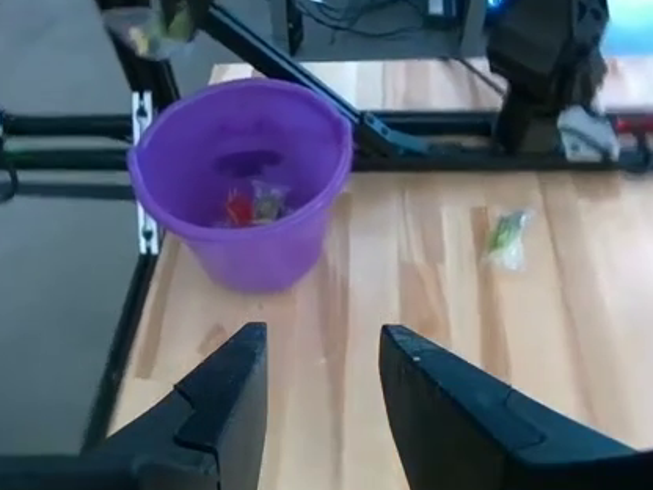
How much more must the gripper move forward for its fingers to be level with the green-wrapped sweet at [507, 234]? 35 centimetres
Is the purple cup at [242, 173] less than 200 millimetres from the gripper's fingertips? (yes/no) no
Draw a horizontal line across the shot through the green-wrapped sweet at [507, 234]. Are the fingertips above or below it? below
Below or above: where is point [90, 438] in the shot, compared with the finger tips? below
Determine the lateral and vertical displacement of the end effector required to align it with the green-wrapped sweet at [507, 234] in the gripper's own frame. 19 centimetres to the right, then 8 centimetres down
